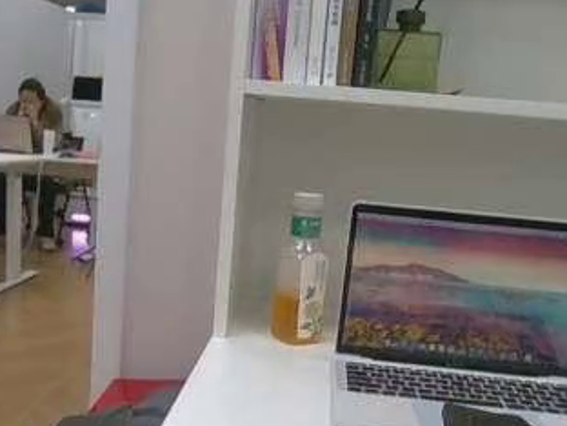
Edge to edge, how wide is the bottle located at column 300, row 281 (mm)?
63 millimetres or so.

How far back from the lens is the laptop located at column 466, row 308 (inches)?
Close to 34.0 inches.

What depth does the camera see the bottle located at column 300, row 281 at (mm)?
Roughly 952 millimetres.

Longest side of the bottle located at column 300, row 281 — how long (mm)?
202 millimetres, roughly.

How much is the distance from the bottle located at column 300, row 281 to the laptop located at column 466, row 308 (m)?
Roughly 0.216 metres in a straight line.

